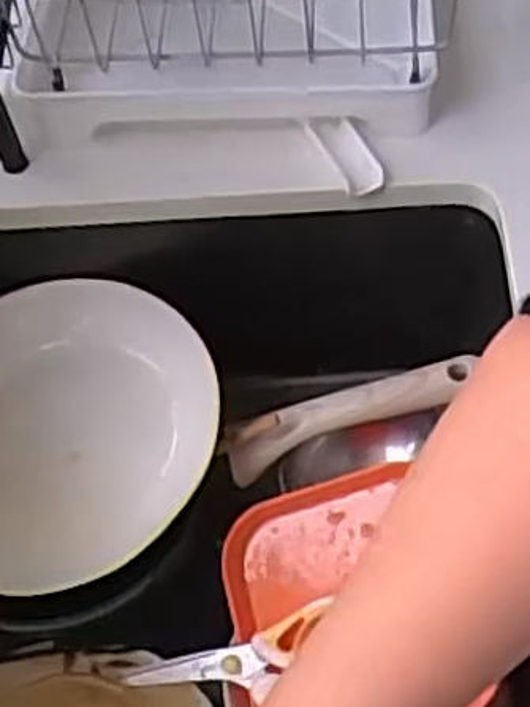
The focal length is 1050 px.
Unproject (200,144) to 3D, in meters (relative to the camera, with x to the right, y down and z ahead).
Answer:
(-0.038, -0.123, 0.623)

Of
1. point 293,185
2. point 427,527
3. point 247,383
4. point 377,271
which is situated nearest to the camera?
point 427,527

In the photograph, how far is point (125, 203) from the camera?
623mm

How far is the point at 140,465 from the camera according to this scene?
0.628 metres

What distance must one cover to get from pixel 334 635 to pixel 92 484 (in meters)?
0.306

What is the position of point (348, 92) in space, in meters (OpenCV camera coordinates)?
(0.048, -0.150, 0.597)

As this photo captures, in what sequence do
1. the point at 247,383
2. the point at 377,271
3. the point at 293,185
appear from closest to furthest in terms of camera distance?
the point at 293,185, the point at 377,271, the point at 247,383

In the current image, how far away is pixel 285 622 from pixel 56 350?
227 mm

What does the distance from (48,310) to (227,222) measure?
0.448 ft

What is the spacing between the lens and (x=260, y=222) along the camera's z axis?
0.634 meters

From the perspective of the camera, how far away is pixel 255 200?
617mm

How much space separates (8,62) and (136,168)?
94 mm

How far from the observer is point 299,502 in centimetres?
60.3

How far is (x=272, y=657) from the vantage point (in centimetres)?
58.4

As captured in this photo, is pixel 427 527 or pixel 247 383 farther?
pixel 247 383

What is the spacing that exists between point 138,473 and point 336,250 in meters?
0.183

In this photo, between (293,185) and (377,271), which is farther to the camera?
(377,271)

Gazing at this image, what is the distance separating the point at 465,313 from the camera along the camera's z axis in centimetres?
72.8

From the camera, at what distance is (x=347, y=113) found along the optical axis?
0.612m

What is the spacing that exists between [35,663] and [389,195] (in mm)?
338

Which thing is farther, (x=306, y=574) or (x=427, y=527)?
(x=306, y=574)

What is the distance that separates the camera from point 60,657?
618 millimetres

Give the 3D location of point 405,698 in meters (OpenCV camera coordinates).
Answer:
(0.046, 0.113, 0.341)
